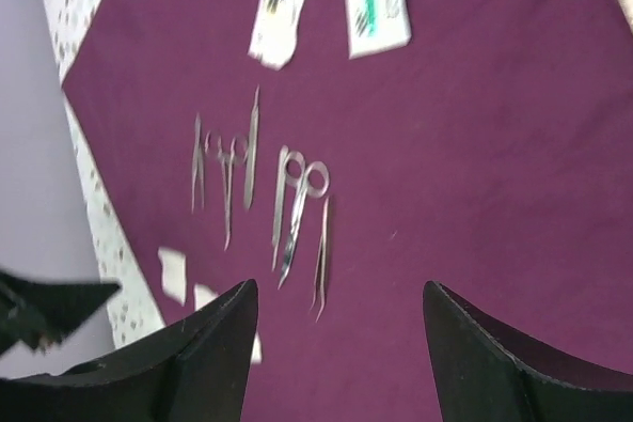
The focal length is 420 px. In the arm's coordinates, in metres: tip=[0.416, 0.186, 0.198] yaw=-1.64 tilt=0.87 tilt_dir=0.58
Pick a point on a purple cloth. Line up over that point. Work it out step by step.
Purple cloth: at (497, 151)
Spot straight below the gripper: (494, 220)
Error right in the picture ≈ 0.000 m
Error up in the picture ≈ 0.047 m
Picture right, in the arm's axes = (cos(yaw), sin(yaw)) = (cos(-1.64), sin(-1.64)) = (-0.069, -0.998)
Picture up, in the arm's axes = (-sin(yaw), cos(yaw)) = (0.998, -0.069)
Move = error right * picture right + error up * picture up = 0.000 * (-0.069, -0.998) + 0.047 * (0.998, -0.069) = (0.047, -0.003) m
Target = tip + move = (0.416, 0.186) + (0.047, -0.003) = (0.463, 0.183) m
Distance to move = sqrt(0.047^2 + (-0.003)^2) = 0.047 m
Lined up to begin with (within 0.02 m)? 0.047 >= 0.02, so no
